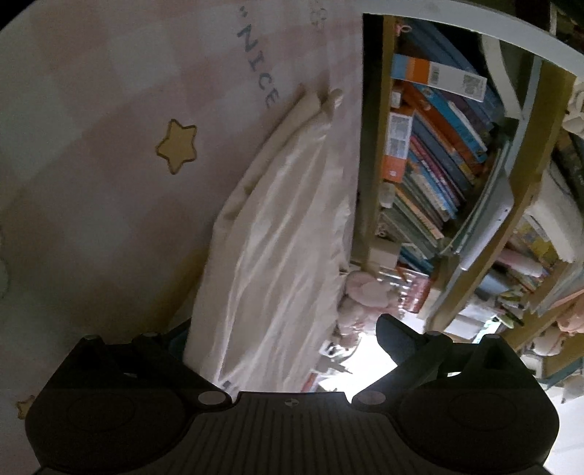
farther from lens, the spot at (x=489, y=268) or the spot at (x=117, y=163) = spot at (x=489, y=268)
range to the spot at (x=252, y=34) (centimeters) = 11.6
est. distance the spot at (x=372, y=73) to the spot at (x=117, y=163) (centimeters) = 42.8
